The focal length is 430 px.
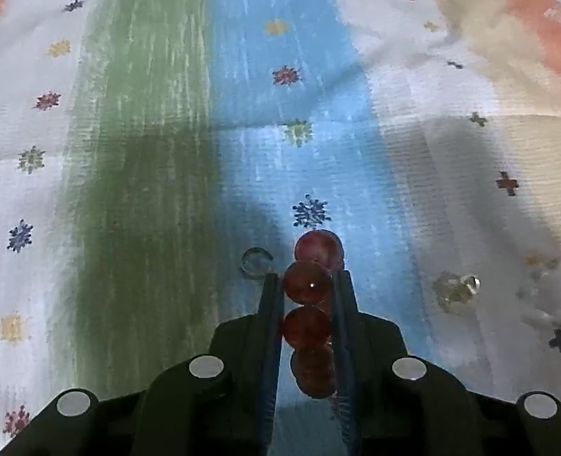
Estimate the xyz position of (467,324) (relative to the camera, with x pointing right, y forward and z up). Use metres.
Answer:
(0.111, 0.238, -0.061)

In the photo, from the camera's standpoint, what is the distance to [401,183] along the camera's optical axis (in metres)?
0.274

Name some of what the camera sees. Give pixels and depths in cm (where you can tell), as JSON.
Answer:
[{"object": "striped cloth", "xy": [158, 70], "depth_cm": 30.7}, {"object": "red bead bracelet", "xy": [310, 314]}, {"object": "small ring", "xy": [254, 260]}]

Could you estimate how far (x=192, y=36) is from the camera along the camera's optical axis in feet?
1.065

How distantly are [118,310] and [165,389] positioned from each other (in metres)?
0.171

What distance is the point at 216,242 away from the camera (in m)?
0.253

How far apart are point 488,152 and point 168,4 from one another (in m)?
0.300

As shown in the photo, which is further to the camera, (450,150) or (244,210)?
(450,150)

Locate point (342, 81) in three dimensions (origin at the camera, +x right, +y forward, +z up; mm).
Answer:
(46, 307, 110)

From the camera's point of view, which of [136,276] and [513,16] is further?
[513,16]

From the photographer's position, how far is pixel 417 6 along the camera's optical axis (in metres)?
0.358

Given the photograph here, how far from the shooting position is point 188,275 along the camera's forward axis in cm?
24.2

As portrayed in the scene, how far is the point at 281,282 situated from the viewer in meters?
0.122

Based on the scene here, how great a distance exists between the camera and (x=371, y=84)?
306 millimetres

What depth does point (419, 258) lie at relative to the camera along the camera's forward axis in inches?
10.01

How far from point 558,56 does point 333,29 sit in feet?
0.779

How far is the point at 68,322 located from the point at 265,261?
122 mm

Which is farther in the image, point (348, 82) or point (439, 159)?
point (348, 82)
